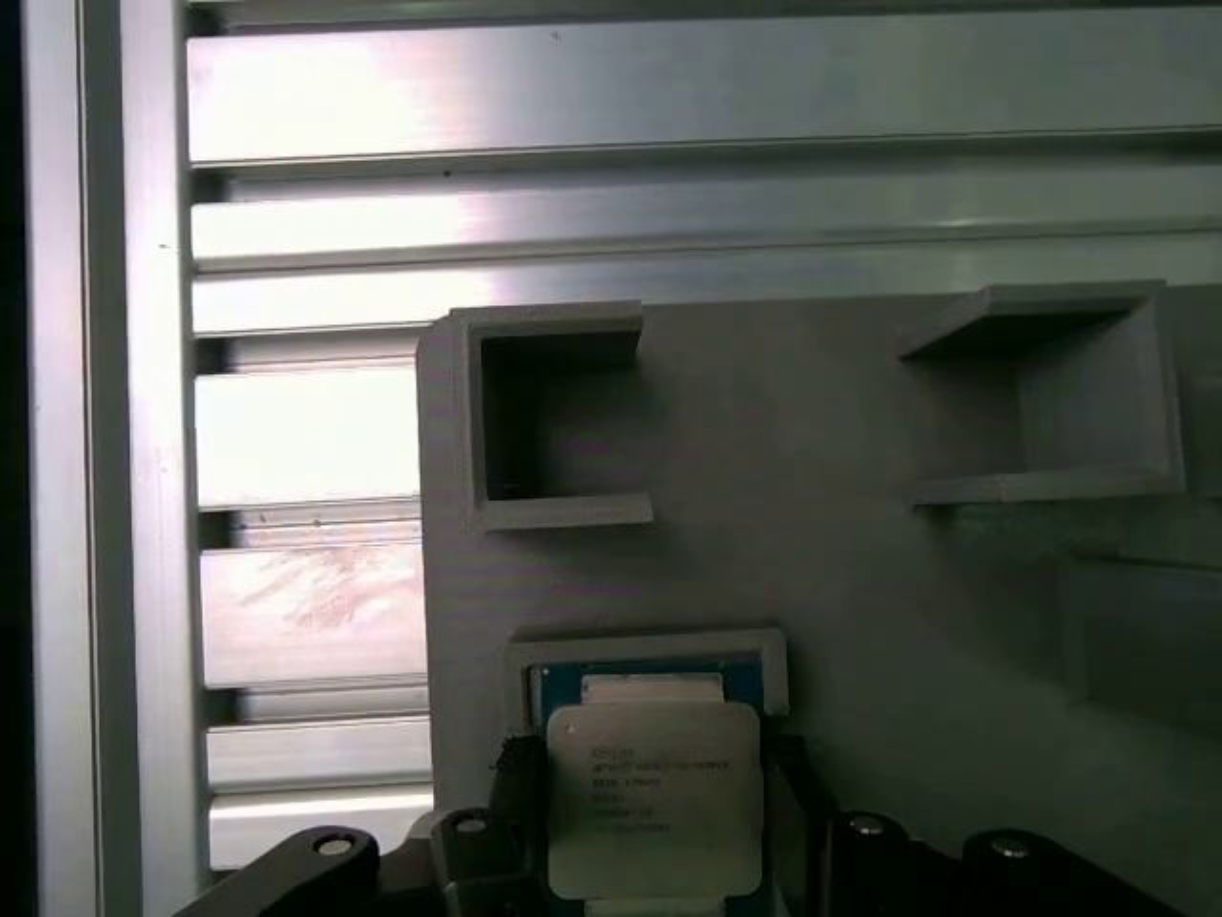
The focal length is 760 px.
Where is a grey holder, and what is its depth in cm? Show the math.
Location: (1083, 344)
Edges: (1034, 286), (1046, 498)
Size in the image = sqrt((1046 - 1034)^2 + (498 - 286)^2) = 212 px
Physical size ≈ 3.8 cm
Distance from the camera = focal length * physical size / size in the image = 760 * 3.8 / 212 = 13.6 cm
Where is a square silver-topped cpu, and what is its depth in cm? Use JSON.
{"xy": [655, 812], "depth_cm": 14.8}
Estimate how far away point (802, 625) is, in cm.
16.7
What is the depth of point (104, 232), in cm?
17.2
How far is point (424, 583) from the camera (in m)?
0.165
